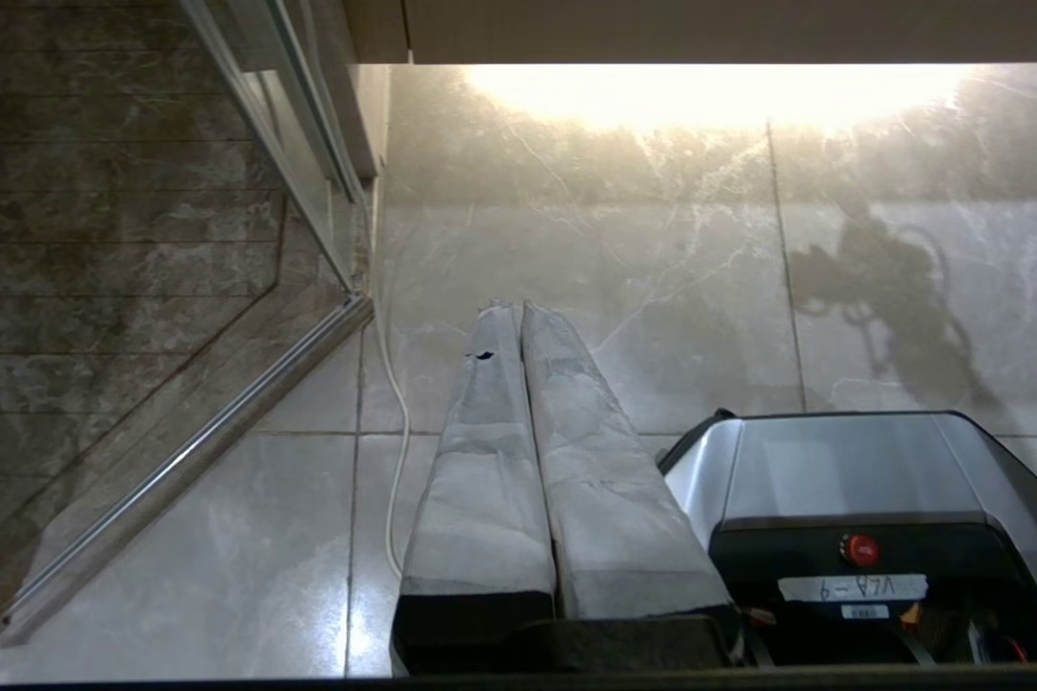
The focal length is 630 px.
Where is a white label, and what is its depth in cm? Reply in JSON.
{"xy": [886, 586], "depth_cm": 54.0}
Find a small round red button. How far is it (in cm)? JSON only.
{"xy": [860, 550], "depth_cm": 53.6}
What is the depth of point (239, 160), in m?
0.875
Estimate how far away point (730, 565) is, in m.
0.538
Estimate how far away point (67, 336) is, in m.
0.824
